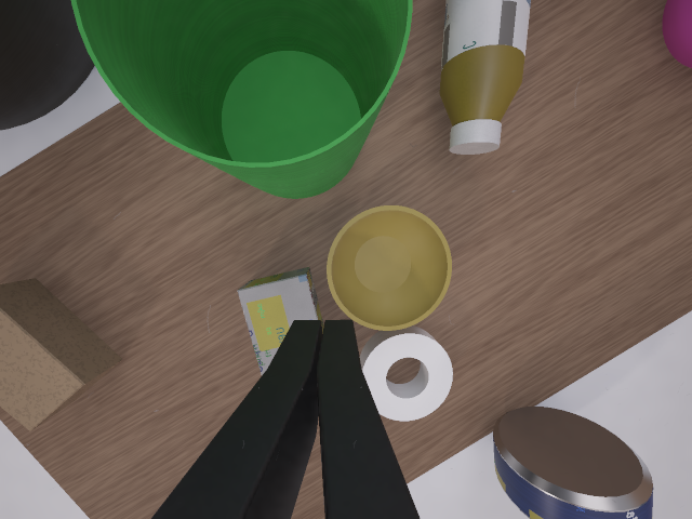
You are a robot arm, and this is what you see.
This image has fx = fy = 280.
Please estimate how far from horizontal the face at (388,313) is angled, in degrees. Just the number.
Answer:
53
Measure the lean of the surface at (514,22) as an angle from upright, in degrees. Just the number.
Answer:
78
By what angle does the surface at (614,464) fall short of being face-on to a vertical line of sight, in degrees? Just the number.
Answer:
90
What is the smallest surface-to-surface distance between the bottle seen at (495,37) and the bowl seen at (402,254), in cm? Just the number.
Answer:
5
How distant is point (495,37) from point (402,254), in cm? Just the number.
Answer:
14
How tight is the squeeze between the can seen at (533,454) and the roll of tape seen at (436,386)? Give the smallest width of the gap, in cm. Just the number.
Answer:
5
